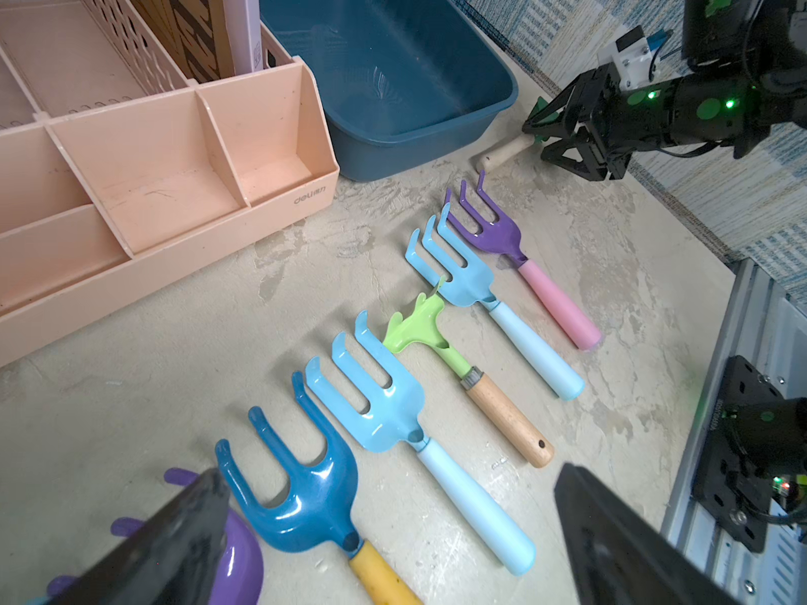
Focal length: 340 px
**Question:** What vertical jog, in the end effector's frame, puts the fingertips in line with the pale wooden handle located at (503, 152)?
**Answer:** Up: 0.045 m.

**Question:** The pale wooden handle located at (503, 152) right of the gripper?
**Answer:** Yes.

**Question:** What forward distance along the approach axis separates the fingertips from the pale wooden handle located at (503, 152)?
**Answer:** 0.384 m.

